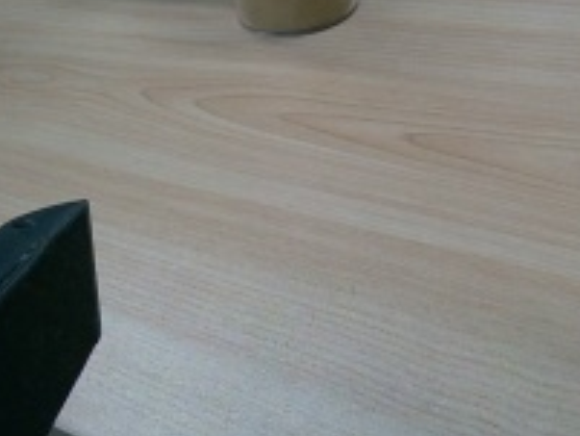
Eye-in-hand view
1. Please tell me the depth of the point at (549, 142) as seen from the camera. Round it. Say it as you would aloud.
fourteen centimetres
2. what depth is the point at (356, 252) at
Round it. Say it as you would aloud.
thirteen centimetres
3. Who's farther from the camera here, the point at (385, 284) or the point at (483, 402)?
the point at (385, 284)
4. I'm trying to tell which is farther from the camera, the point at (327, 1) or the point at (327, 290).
the point at (327, 1)
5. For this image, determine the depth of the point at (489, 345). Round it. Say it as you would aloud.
eleven centimetres
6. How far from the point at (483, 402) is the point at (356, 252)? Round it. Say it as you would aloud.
four centimetres
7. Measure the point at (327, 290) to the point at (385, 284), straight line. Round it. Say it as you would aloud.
one centimetre
